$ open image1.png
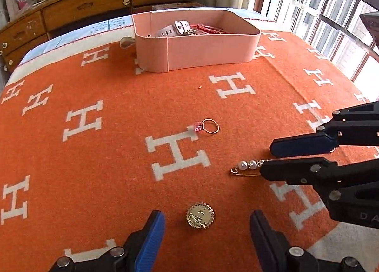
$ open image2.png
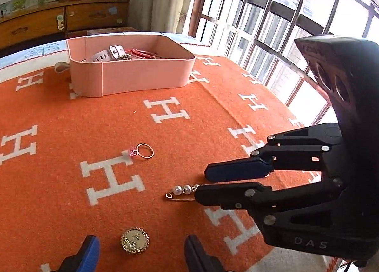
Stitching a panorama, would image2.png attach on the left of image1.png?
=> no
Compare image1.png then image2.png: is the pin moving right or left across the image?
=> left
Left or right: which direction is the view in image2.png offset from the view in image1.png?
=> right
